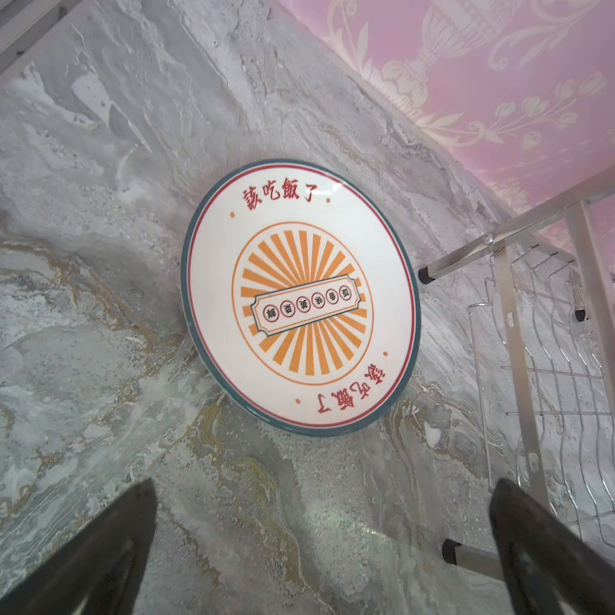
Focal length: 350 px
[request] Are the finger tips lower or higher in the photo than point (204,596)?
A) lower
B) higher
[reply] B
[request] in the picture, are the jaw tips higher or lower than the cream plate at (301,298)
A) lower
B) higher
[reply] A
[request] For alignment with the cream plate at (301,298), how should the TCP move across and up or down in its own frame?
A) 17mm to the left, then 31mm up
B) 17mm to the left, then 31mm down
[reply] B
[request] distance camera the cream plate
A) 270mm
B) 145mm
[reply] A
